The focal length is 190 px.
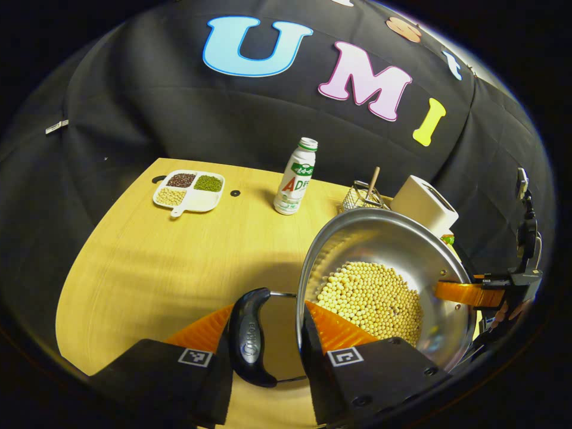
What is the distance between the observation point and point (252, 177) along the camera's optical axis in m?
0.562

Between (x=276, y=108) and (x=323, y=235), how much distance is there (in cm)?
55.1

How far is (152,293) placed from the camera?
216 millimetres

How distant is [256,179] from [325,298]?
0.453m

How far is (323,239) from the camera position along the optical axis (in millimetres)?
171

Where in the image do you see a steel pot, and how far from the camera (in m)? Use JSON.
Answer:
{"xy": [382, 244], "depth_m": 0.243}

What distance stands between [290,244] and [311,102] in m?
0.522

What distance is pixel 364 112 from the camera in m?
0.580

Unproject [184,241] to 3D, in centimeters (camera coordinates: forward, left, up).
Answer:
(31.6, 18.8, -5.7)

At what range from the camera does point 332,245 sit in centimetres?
20.5

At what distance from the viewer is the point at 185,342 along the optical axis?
6.9 centimetres

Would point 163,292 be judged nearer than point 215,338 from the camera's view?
No

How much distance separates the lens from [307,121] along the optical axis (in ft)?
1.907

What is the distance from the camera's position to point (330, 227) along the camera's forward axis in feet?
0.598

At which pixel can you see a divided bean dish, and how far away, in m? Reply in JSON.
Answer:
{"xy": [189, 191], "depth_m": 0.400}

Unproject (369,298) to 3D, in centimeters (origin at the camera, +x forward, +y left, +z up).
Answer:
(20.0, -10.6, -11.6)

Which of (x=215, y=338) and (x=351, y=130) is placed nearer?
(x=215, y=338)

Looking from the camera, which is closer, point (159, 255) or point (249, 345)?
point (249, 345)

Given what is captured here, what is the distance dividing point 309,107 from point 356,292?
61.9 centimetres
